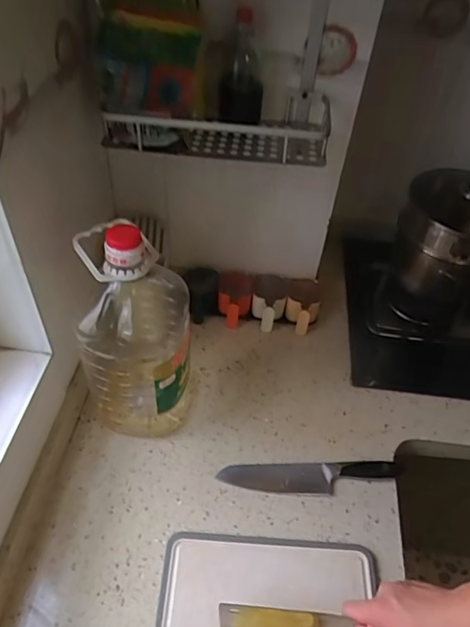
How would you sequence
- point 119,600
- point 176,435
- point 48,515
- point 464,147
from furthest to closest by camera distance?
1. point 464,147
2. point 176,435
3. point 48,515
4. point 119,600

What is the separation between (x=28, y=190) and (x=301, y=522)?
69.9 cm

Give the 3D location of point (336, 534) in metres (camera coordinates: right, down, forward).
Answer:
(0.148, 0.323, 0.677)

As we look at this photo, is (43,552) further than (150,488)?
No

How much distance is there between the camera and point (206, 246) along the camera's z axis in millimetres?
945

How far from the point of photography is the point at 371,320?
115.0cm

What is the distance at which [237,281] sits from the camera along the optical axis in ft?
3.185

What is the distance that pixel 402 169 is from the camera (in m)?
1.241

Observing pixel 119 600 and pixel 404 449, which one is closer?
pixel 119 600

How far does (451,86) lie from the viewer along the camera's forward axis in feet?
3.066

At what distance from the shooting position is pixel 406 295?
934 mm

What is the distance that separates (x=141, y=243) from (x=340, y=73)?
391 mm

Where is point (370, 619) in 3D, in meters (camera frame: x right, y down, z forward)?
(0.147, 0.332, 0.495)

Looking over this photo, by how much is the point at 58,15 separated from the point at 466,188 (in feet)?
2.220

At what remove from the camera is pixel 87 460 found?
2.410 ft

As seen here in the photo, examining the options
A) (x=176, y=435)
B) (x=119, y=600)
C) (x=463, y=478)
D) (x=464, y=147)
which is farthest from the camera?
(x=463, y=478)

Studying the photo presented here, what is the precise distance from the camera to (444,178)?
84.3cm

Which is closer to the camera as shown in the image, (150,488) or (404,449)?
(150,488)

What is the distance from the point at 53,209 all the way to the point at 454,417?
0.800 m

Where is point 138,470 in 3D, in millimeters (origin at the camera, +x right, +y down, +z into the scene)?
(-149, 245, 728)

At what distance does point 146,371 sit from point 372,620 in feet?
1.310

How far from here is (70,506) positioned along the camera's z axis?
26.76 inches

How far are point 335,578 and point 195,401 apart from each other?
353 mm
